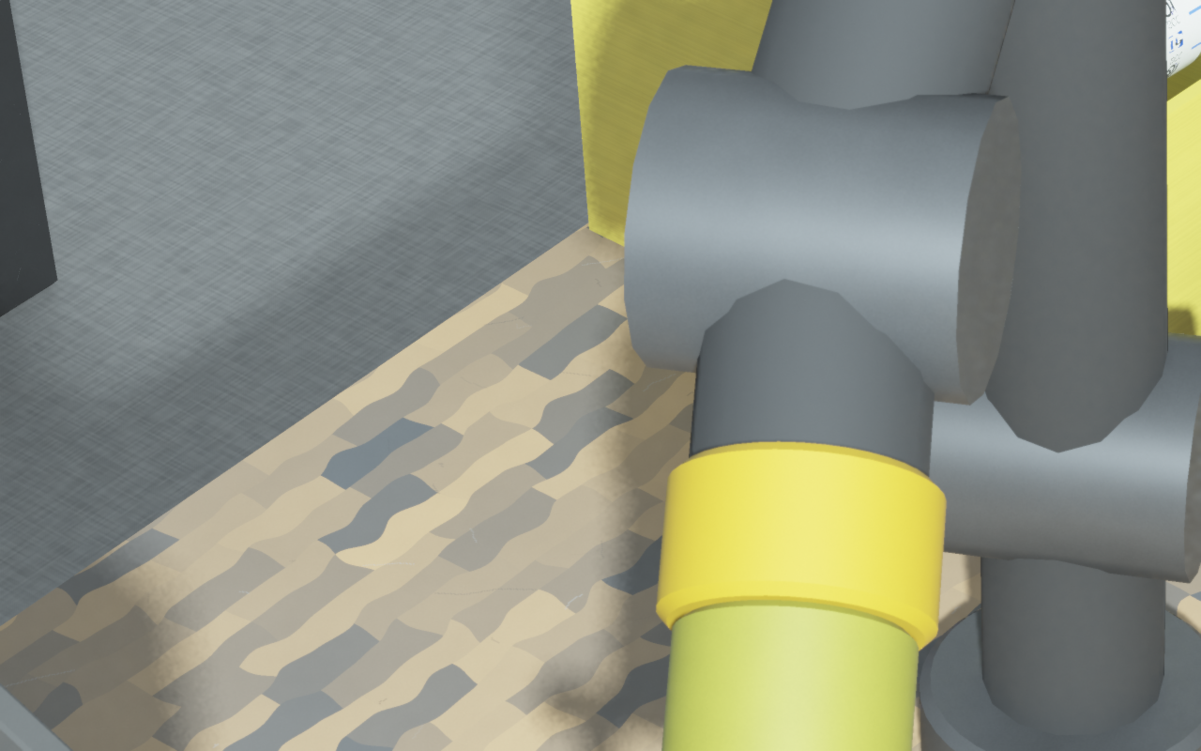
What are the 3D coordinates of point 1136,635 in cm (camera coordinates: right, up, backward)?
(18.3, -8.8, -139.8)

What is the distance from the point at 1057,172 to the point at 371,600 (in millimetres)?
400

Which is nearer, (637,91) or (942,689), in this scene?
(942,689)

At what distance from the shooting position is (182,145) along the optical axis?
358.1 cm

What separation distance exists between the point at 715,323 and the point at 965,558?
499 millimetres

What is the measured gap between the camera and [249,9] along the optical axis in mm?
3765

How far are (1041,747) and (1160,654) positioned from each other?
5.3cm

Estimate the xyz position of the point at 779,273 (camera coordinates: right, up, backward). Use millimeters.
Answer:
(46, 26, -1063)

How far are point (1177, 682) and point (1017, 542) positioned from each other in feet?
0.355

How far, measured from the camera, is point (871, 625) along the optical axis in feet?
3.402

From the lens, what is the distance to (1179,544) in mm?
1343

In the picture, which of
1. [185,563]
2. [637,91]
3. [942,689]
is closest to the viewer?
[942,689]

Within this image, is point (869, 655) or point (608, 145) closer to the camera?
point (869, 655)

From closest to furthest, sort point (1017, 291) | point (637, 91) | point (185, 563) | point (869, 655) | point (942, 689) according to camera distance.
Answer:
point (869, 655) < point (1017, 291) < point (942, 689) < point (185, 563) < point (637, 91)

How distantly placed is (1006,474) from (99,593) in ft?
1.306

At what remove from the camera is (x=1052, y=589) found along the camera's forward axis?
1380 millimetres

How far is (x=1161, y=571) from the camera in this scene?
53.51 inches

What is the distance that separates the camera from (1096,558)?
135.9cm

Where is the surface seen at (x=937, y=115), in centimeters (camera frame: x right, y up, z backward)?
(8.8, 6.7, -106.7)

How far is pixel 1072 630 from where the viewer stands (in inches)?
54.68

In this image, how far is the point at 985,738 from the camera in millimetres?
1417

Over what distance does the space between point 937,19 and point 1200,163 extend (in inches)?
17.82
